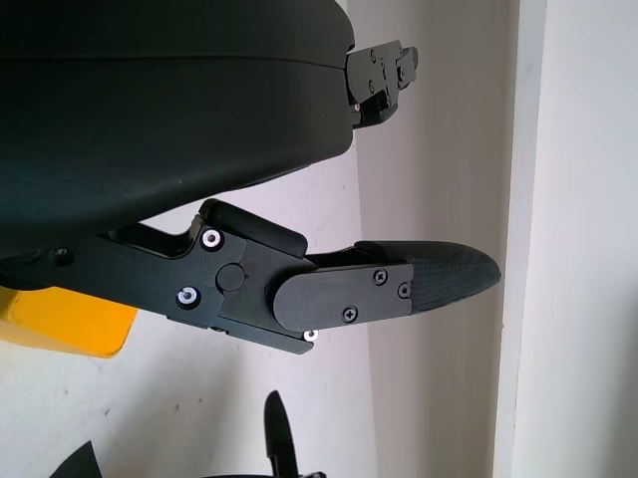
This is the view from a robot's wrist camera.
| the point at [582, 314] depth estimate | 51.0 cm |
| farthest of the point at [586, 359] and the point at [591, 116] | The point at [586, 359] |
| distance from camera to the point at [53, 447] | 16.8 cm |
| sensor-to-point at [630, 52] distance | 42.1 cm |
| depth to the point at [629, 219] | 46.1 cm |
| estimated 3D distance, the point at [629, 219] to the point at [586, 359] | 20.0 cm |
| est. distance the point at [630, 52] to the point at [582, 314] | 31.5 cm |
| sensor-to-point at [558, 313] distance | 51.8 cm |
